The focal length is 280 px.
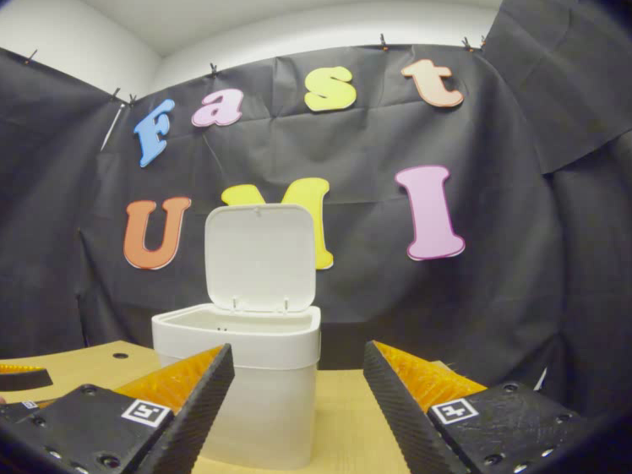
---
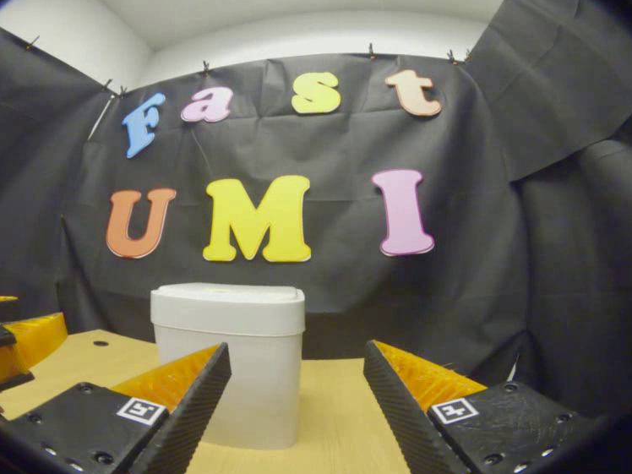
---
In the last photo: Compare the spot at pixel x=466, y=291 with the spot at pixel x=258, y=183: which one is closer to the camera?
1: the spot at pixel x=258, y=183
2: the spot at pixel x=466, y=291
2: the spot at pixel x=466, y=291

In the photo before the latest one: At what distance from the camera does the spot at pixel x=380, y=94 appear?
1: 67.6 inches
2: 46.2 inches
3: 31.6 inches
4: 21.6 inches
3: 31.6 inches

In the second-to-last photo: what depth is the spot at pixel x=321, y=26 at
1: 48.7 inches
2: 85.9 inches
1: 48.7 inches

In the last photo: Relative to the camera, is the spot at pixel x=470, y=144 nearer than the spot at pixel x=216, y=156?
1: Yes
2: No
1: Yes

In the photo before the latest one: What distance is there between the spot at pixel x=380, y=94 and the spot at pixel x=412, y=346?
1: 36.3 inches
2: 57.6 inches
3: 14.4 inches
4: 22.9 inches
1: 36.3 inches

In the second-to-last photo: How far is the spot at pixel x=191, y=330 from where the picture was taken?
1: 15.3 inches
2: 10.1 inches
2: 10.1 inches

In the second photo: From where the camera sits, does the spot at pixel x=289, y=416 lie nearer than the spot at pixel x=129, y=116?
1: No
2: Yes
2: Yes

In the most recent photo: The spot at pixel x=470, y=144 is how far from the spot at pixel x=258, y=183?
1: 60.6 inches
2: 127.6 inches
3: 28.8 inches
3: 28.8 inches

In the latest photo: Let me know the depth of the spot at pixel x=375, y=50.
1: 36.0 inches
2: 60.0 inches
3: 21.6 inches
1: 36.0 inches

